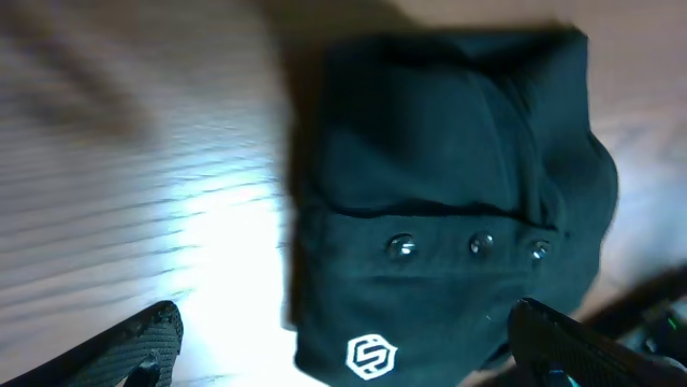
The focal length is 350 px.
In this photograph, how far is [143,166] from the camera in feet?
0.458

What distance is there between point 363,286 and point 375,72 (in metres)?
0.087

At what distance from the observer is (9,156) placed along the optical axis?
12.1cm

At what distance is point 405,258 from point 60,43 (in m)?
0.145

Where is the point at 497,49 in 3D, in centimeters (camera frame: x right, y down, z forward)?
(8.3, -7.9, 18.9)

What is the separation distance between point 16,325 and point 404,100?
0.590 ft

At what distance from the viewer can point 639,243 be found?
0.350 metres

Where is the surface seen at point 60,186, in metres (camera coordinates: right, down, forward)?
(-0.108, -0.003, 0.130)

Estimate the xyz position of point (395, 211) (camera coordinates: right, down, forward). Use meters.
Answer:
(0.020, 0.007, 0.140)

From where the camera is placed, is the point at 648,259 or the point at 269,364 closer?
the point at 269,364

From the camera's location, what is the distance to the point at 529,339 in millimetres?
85

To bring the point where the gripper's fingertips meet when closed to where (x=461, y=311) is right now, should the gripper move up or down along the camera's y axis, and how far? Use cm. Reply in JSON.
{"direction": "down", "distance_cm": 2.0}

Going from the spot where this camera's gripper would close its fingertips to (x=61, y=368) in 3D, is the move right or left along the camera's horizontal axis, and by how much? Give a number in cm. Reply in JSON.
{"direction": "left", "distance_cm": 4.7}

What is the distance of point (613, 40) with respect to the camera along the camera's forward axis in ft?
0.756

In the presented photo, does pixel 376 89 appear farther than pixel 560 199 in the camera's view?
No

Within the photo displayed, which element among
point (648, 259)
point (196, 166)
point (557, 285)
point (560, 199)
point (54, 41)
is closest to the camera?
point (54, 41)

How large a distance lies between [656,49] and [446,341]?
0.267 metres

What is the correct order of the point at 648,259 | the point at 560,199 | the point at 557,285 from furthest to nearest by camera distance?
the point at 648,259 → the point at 557,285 → the point at 560,199

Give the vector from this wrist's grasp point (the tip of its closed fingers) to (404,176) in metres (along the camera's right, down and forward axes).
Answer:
(0.024, -0.040, 0.042)

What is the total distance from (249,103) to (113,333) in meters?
0.103

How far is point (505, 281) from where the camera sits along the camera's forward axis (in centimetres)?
16.8

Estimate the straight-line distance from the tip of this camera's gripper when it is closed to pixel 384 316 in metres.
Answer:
0.059

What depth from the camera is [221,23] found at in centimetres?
13.4

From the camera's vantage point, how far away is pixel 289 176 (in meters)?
0.167

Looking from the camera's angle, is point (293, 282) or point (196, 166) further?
point (293, 282)

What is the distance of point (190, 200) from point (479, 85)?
5.25 inches

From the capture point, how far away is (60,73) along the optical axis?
119mm
